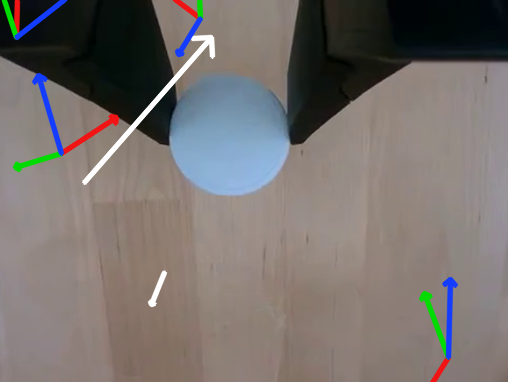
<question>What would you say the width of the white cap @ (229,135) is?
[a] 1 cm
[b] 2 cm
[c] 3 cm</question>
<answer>c</answer>
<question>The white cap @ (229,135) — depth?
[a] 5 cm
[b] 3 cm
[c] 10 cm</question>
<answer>c</answer>
